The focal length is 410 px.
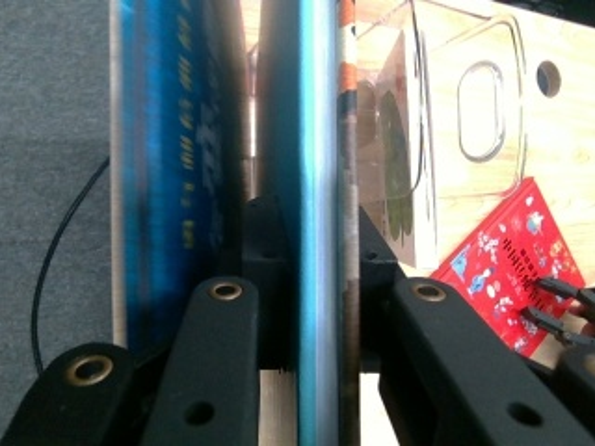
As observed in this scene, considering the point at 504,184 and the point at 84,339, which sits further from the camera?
the point at 84,339

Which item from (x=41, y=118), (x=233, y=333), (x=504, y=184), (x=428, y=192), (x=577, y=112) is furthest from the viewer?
(x=41, y=118)

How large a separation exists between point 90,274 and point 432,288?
934 mm

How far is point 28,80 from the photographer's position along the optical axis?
2.689ft

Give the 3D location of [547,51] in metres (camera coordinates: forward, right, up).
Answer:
(0.570, 0.333, 0.231)

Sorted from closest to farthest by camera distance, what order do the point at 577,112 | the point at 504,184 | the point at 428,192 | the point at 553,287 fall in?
1. the point at 428,192
2. the point at 504,184
3. the point at 553,287
4. the point at 577,112

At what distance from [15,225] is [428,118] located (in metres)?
0.859

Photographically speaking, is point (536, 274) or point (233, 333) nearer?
point (233, 333)

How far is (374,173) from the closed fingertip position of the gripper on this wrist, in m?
0.248

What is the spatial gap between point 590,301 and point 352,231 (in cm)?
54.4

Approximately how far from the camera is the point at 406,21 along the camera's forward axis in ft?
0.990

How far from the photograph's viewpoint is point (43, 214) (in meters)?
0.827

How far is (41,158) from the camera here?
82.8 centimetres

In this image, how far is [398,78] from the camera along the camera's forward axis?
0.314 m

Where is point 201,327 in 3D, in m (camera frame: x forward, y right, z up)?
(0.064, -0.016, -0.017)

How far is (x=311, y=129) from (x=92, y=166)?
0.934m

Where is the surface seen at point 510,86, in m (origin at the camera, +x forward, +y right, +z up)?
(0.321, 0.160, 0.104)

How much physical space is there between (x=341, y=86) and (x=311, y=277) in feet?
0.115

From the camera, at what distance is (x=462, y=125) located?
14.28 inches

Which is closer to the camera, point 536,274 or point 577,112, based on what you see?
point 536,274

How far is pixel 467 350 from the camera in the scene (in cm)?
6.3

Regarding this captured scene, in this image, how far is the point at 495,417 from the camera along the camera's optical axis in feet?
0.168

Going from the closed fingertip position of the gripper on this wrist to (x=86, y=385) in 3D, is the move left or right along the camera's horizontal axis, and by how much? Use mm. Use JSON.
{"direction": "left", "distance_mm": 29}

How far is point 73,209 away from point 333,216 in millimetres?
926

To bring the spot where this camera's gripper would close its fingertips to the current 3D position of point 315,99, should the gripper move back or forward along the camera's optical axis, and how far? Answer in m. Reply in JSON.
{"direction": "back", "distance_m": 0.038}

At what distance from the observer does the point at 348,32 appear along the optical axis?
2.95 inches

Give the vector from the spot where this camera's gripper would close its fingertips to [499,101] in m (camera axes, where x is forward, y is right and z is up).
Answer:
(0.216, 0.156, 0.097)
